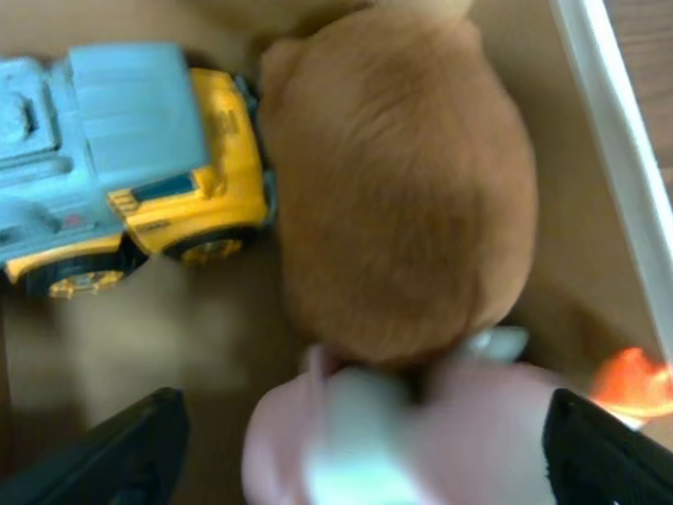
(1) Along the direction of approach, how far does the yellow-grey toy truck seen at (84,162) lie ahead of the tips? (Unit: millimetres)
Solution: 41 mm
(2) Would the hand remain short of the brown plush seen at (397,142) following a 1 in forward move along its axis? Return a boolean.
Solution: true
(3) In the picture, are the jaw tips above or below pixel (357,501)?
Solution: above
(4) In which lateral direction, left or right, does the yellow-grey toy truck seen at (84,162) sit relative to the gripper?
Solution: left
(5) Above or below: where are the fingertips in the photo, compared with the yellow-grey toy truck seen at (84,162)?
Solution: below
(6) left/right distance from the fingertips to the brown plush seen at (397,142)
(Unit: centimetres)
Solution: 1.0 cm to the right
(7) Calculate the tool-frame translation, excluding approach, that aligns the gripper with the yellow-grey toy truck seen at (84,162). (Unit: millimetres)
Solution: 67 mm to the left; 43 mm up
